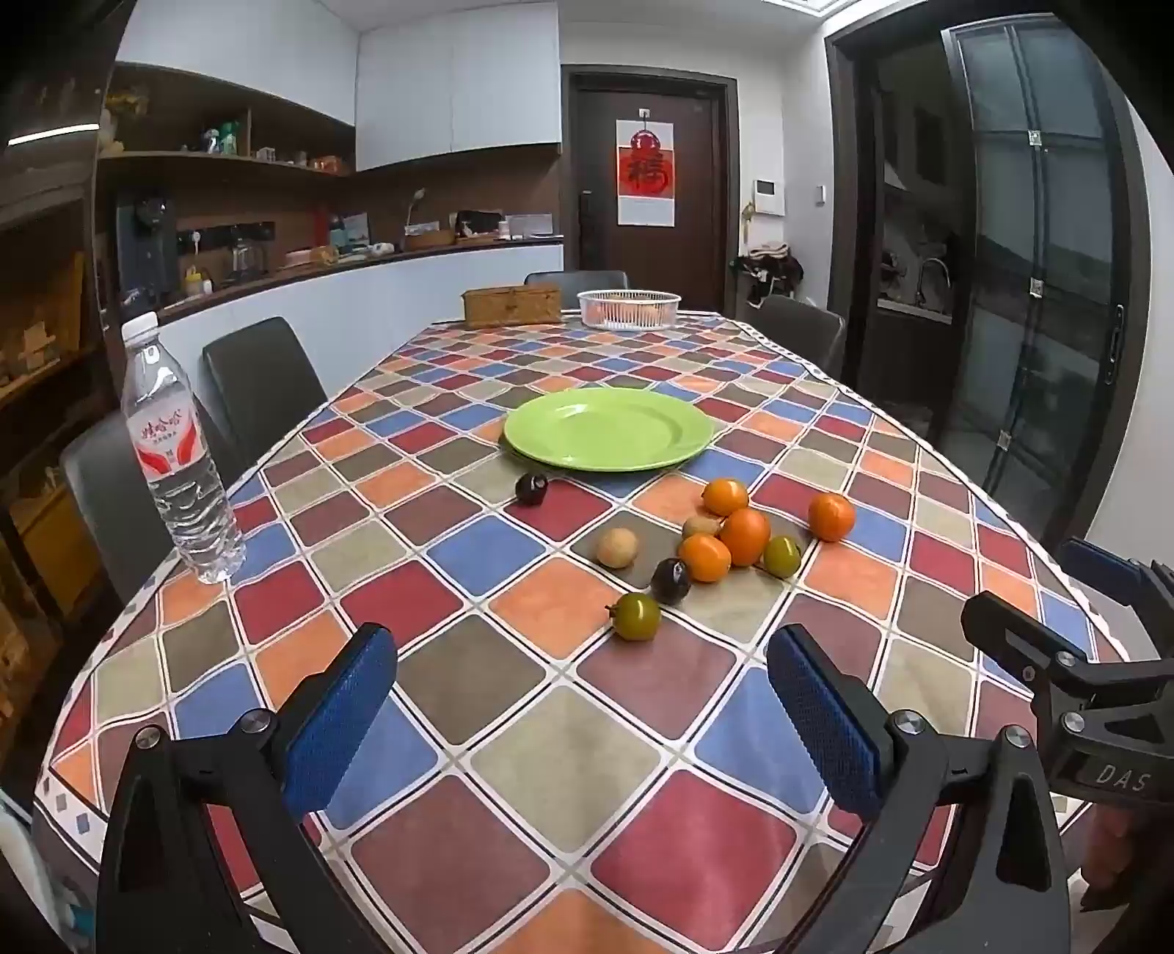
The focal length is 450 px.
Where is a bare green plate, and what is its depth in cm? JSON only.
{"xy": [609, 428], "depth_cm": 49.5}
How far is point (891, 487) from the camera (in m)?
0.393
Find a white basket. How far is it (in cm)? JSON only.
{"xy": [629, 309], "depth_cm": 100.4}
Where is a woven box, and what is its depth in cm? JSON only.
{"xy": [512, 305], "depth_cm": 107.6}
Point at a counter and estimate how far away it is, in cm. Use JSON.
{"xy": [367, 284], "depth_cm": 167.6}
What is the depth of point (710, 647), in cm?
24.3
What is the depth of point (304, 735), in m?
0.061
